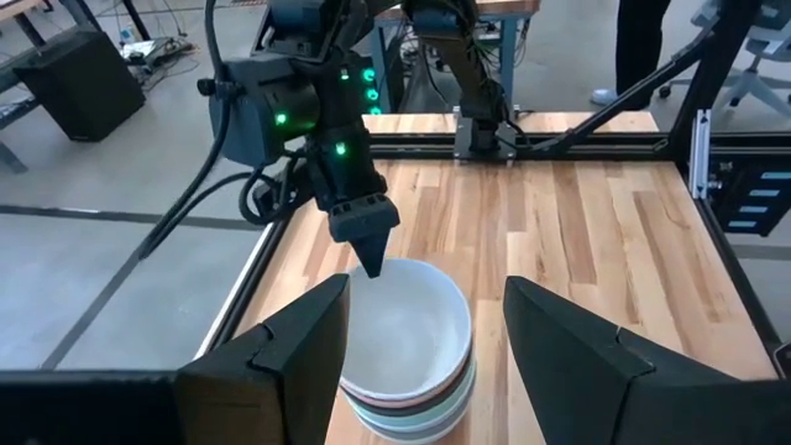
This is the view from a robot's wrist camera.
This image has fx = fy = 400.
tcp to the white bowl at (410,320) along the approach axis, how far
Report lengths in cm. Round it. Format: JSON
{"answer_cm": 28}

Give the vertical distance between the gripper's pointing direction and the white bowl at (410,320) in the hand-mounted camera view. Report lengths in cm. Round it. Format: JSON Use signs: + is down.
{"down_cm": 19}

